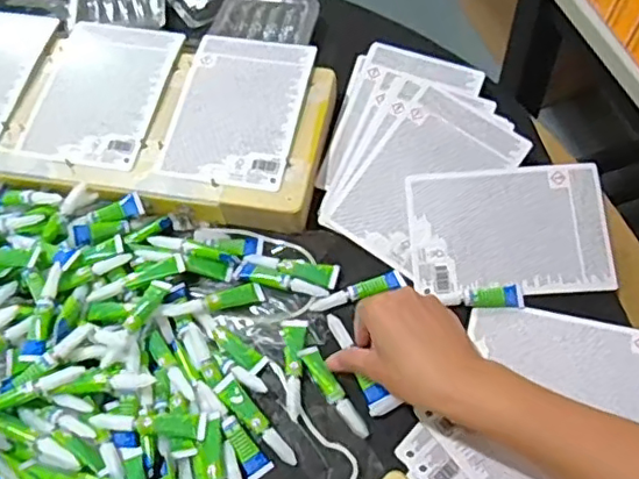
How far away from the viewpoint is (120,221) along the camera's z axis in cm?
59.6

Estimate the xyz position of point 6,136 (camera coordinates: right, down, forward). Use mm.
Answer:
(-289, -95, 624)

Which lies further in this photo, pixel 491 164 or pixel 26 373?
pixel 491 164

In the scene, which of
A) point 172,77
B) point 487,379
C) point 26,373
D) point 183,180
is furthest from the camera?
point 172,77

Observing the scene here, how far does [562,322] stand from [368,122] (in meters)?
0.25

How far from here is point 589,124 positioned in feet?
5.03

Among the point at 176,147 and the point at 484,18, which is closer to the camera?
the point at 176,147

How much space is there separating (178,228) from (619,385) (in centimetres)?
38.5

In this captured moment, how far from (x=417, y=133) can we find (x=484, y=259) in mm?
133

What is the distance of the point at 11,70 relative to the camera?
658 mm

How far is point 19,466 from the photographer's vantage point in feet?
1.55

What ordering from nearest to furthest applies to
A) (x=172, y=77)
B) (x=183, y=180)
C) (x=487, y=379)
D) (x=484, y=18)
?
(x=487, y=379), (x=183, y=180), (x=172, y=77), (x=484, y=18)

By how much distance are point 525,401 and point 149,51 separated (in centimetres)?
47.8

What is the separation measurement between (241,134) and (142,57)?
5.55 inches

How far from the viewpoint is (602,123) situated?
58.83 inches

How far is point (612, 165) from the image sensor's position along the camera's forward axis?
5.104 feet

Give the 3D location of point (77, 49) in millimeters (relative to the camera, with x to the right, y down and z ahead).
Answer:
(-242, -190, 673)

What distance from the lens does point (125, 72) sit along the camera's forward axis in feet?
2.13

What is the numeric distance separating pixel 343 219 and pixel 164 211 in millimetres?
160

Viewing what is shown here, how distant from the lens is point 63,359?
51.3cm

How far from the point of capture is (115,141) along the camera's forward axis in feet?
2.01

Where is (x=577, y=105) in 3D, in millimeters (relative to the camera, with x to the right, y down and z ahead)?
(599, -312, 1531)
